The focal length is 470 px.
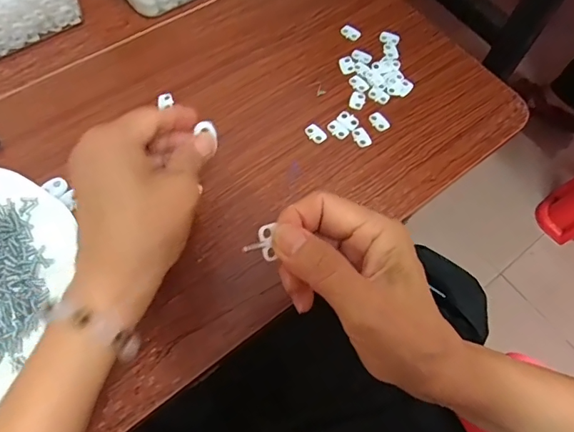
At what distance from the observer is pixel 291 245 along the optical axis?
23.3cm

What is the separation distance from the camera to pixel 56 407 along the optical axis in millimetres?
209

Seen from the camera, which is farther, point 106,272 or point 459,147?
point 459,147

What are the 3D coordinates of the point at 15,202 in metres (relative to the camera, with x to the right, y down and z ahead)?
(-0.194, -0.010, 0.332)

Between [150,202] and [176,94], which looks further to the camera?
[176,94]

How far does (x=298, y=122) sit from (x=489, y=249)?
0.689 meters

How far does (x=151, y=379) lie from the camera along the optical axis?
306mm

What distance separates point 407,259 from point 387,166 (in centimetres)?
16.0

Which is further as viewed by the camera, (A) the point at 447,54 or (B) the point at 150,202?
(A) the point at 447,54

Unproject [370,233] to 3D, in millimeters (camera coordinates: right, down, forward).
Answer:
(45, 9, 247)

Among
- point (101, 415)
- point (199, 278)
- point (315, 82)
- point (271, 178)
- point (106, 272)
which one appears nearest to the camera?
point (106, 272)

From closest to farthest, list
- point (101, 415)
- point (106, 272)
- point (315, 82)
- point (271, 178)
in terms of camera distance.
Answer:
point (106, 272) < point (101, 415) < point (271, 178) < point (315, 82)

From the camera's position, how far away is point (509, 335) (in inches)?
37.06

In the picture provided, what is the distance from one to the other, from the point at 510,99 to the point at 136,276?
14.53 inches

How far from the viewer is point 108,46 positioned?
1.419 ft

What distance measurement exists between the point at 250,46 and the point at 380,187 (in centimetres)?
18.4

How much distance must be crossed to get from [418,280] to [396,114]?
0.694 feet

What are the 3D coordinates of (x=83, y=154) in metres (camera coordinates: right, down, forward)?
(-0.110, -0.033, 0.252)

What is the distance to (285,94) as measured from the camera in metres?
0.416

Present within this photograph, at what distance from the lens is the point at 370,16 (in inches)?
18.11

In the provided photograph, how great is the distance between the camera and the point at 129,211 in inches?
9.67

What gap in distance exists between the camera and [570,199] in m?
0.973

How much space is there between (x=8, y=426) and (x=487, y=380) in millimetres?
236
